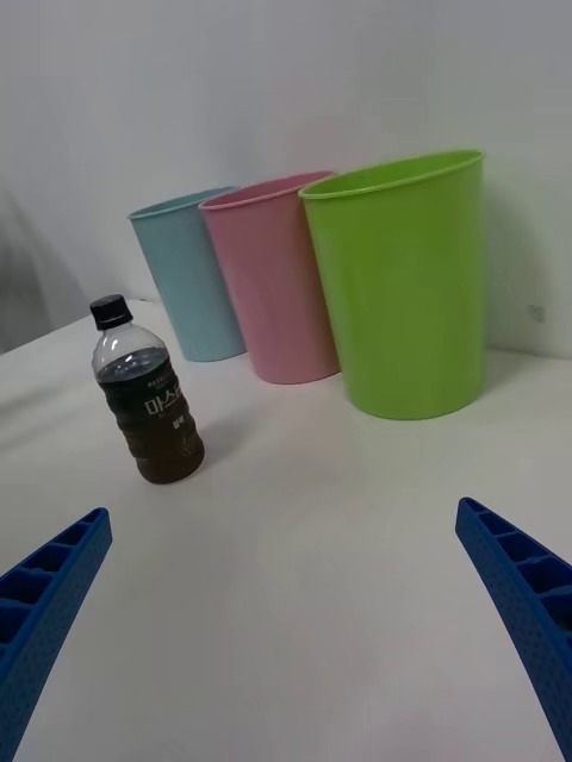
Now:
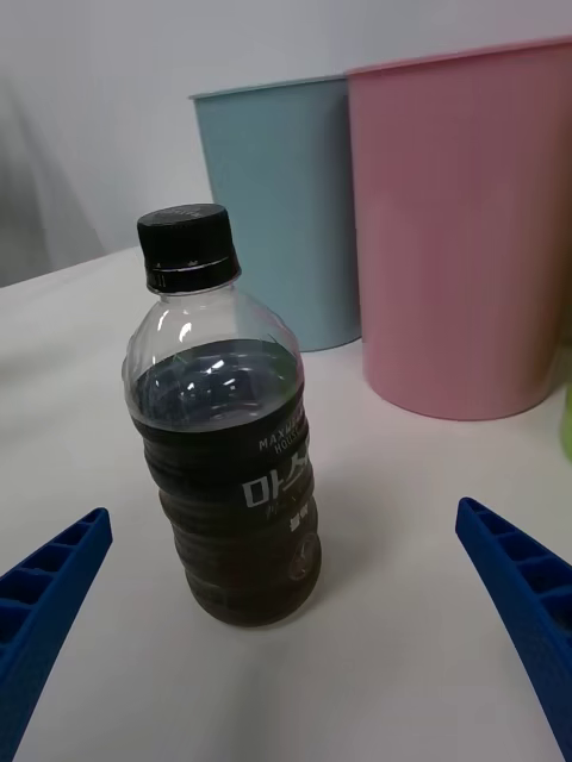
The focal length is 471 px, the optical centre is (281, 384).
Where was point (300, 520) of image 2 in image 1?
[180, 424]
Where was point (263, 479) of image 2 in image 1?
[153, 400]
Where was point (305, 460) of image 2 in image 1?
[176, 394]
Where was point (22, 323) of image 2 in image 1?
[37, 367]
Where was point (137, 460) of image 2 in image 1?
[116, 430]
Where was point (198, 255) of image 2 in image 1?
[113, 314]
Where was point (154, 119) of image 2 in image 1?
[117, 211]
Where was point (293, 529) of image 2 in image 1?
[176, 427]
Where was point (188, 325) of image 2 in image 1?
[115, 341]
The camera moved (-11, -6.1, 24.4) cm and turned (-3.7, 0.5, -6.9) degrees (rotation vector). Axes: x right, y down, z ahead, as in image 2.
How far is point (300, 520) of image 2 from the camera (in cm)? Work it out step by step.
Same point in image 1: (180, 424)
Lens distortion: small
Without the rotation = (180, 424) rotated by (3.7, -0.5, 6.9) degrees = (174, 381)
Parallax in y = 381 - 520 = -139 px
Pixels from centre = 381 - 384 = -3 px
Depth = (focal length × move down - pixels from centre × move ahead) / parallax = (471 × (-6.1) - (-3) × 24.4) / (-139) = (-2873.1 - (-73.2)) / (-139) = -2799.9 / (-139) = 20.1 cm
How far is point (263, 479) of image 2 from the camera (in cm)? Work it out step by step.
Same point in image 1: (153, 400)
Lens distortion: small
Without the rotation = (153, 400) rotated by (3.7, -0.5, 6.9) degrees = (149, 354)
Parallax in y = 354 - 479 = -125 px
Pixels from centre = 354 - 384 = -30 px
Depth = (focal length × move down - pixels from centre × move ahead) / parallax = (471 × (-6.1) - (-30) × 24.4) / (-125) = (-2873.1 - (-732)) / (-125) = -2141.1 / (-125) = 17.1 cm
